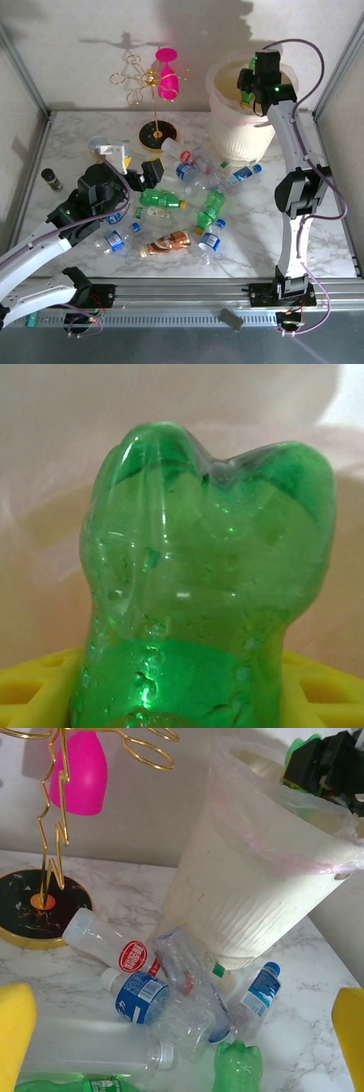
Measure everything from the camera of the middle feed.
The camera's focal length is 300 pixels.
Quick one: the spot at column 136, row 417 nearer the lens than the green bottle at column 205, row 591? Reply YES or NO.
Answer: NO
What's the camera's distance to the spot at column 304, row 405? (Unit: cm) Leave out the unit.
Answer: 22.5
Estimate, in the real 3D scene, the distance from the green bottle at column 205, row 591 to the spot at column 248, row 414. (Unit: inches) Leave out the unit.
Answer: 7.6
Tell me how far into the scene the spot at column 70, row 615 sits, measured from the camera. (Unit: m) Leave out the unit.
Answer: 0.190
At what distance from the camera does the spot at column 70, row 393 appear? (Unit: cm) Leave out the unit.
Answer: 19.0
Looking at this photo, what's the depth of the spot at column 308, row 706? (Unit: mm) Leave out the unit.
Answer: 62
